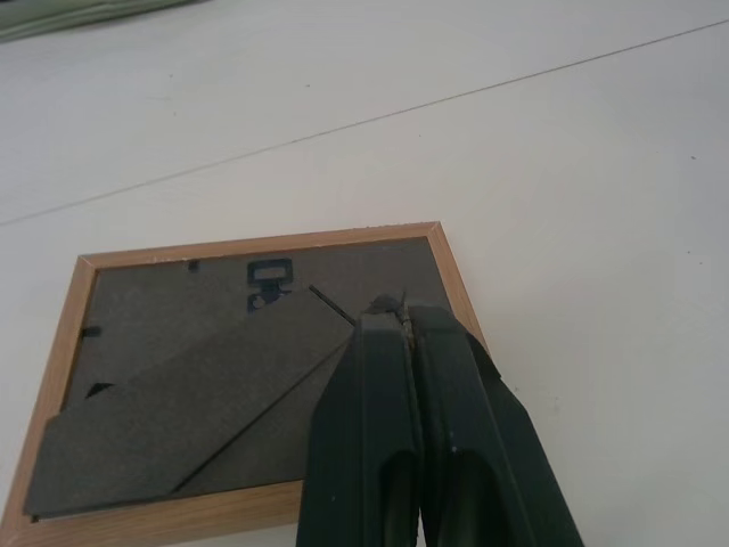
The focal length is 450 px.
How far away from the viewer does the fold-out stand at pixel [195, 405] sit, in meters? I'd say 0.151m.
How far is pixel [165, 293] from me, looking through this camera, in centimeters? I'd say 18.6cm.
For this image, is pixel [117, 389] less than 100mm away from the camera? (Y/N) N
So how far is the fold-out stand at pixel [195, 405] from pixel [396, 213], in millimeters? They're about 146mm apart.
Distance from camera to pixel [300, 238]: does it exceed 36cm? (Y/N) N
